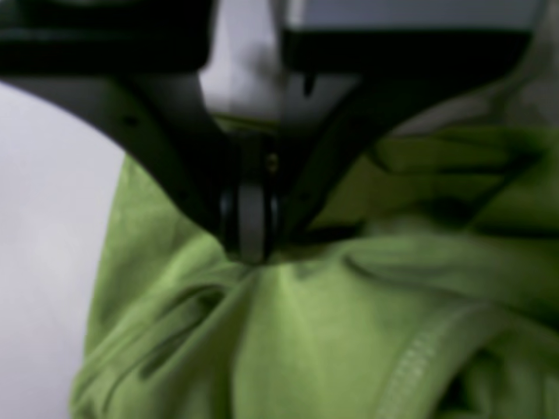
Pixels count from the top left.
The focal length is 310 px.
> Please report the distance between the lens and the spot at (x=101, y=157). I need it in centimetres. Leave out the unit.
10.1
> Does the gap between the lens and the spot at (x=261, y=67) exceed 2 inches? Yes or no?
yes
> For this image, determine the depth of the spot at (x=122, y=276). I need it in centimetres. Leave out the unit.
10.1
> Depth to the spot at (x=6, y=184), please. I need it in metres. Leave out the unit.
0.097
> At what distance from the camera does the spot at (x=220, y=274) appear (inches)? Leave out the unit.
4.0
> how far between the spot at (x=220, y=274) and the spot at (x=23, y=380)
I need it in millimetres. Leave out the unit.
84
